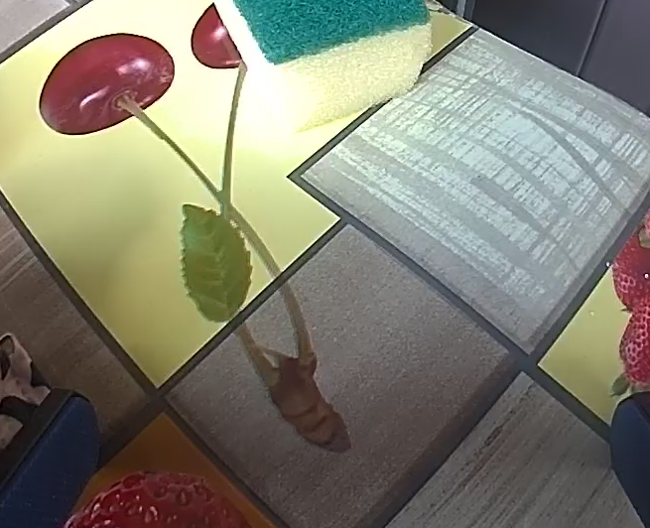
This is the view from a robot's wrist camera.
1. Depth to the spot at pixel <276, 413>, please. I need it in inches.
4.5
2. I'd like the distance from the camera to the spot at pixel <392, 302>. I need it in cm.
12.3
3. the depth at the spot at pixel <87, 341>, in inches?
4.8
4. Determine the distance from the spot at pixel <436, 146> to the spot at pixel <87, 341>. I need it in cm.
9.0
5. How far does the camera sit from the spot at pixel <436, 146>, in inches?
5.5
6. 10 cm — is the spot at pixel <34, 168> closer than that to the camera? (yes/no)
no
